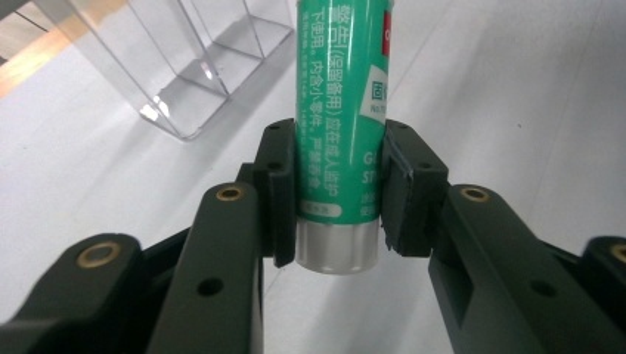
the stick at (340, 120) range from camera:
3.7 inches
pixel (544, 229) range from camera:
5.8 inches
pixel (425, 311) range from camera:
5.5 inches
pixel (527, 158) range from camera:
6.6 inches
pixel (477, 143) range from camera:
6.9 inches
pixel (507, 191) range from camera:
6.3 inches
